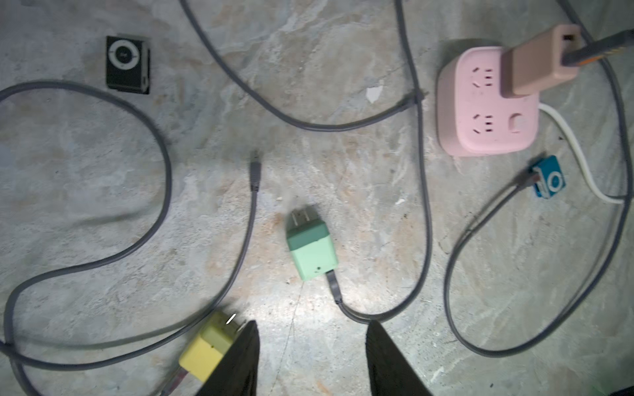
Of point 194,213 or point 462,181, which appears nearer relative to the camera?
point 194,213

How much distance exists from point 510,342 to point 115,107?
1.662 ft

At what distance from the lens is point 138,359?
0.22 meters

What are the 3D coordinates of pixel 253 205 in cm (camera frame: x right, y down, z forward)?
(-5.9, 0.3, 22.2)

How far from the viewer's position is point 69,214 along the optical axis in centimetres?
20.4

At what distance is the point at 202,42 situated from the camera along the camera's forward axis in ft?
0.68

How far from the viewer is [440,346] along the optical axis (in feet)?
0.88

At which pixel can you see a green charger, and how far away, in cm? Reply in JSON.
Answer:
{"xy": [312, 247], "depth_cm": 20.9}

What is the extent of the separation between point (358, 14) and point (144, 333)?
37.1 cm

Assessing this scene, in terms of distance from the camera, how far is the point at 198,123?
213 millimetres

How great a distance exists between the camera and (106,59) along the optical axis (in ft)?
0.61

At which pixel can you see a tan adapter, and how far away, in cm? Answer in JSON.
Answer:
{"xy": [538, 62], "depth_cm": 18.8}

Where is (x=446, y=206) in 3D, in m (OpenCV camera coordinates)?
(0.155, 0.004, 0.257)

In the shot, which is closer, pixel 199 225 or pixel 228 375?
pixel 228 375

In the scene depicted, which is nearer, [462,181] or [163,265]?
[163,265]

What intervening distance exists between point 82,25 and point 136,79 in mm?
67

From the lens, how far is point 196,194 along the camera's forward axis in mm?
217

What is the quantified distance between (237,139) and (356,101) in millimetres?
128

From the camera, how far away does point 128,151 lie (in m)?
0.21

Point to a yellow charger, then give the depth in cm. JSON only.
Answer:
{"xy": [206, 350], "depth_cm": 20.2}
